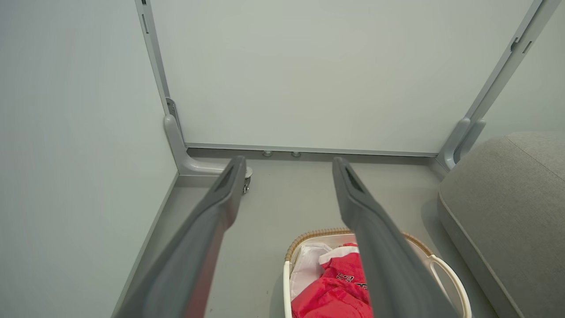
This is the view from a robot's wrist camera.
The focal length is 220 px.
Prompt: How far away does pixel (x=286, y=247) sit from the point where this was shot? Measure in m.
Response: I'd estimate 0.561 m.

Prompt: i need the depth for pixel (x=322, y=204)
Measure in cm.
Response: Estimated at 67.8 cm.

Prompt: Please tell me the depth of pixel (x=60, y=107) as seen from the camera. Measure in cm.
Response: 24.3 cm, roughly.

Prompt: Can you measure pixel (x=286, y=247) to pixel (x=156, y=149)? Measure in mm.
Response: I get 402 mm.

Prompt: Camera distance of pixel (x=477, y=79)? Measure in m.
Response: Its depth is about 0.648 m.

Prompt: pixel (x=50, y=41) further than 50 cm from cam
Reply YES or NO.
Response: NO

